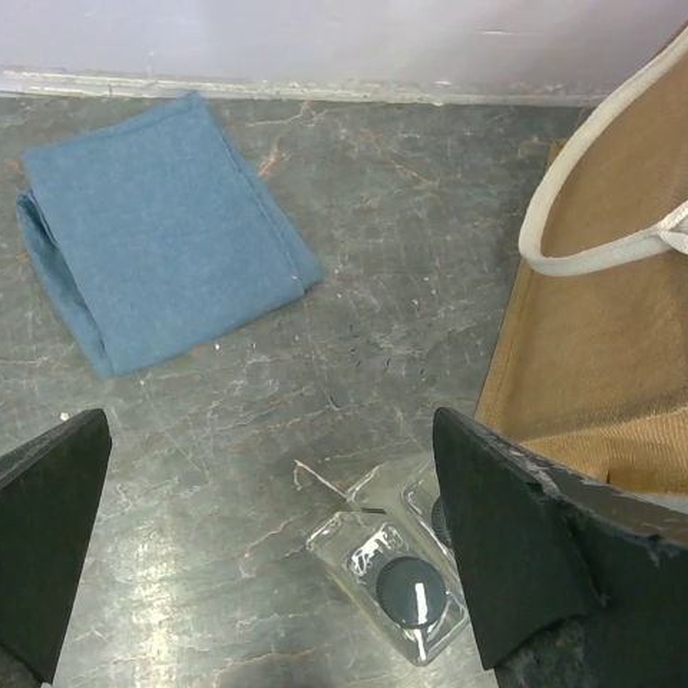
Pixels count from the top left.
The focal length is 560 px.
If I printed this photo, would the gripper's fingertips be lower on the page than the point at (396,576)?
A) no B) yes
A
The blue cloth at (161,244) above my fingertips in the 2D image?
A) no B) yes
B
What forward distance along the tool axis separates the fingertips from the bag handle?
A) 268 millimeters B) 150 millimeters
B
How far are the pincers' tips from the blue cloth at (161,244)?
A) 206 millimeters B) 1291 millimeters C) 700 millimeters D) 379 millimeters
D
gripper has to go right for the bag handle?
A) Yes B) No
A
